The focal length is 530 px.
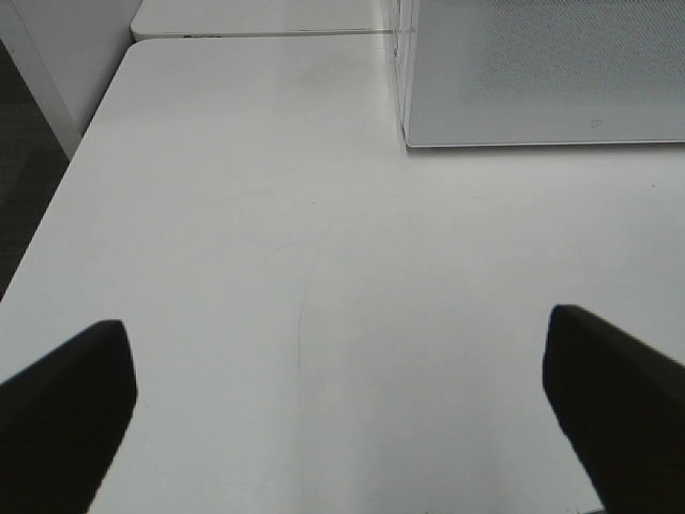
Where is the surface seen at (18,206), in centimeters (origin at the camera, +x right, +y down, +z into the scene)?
(-90.7, -7.8, 150.5)

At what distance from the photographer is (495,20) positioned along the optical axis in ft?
1.411

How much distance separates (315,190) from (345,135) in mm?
90

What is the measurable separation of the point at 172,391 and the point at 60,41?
1.330ft

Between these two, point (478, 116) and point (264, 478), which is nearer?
point (264, 478)

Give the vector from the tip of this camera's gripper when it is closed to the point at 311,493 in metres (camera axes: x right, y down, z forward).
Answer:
(-0.018, 0.132, 0.215)

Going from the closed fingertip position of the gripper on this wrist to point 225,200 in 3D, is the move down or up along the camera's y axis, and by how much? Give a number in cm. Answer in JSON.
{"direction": "up", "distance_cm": 6.4}

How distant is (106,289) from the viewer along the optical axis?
17.69 inches

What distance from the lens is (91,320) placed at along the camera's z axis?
1.408 ft

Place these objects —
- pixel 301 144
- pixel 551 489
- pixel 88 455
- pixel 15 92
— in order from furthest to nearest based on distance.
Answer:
pixel 15 92 → pixel 301 144 → pixel 551 489 → pixel 88 455

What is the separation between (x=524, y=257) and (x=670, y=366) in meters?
0.377

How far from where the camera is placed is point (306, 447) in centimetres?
35.4

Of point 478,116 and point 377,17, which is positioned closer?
point 478,116

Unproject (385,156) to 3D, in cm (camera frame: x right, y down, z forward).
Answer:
(4.7, -8.0, 55.0)

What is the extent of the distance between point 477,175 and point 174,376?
1.094ft

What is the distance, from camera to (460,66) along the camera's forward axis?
46.1 centimetres

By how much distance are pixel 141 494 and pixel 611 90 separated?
49.8cm

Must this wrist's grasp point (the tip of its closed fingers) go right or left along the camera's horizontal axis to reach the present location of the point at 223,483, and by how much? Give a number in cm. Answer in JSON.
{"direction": "left", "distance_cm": 7.5}

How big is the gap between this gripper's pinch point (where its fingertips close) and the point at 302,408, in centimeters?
26.9

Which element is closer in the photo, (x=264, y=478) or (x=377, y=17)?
(x=264, y=478)

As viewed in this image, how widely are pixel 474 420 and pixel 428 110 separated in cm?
27.7

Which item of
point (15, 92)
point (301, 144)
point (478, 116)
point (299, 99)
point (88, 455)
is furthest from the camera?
point (15, 92)

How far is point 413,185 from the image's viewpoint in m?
0.519

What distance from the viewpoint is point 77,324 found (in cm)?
42.7

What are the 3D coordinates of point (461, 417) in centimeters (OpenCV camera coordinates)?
(8.3, 12.6, 36.4)

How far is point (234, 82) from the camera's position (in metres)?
0.653

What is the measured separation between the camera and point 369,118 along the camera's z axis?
1.948ft
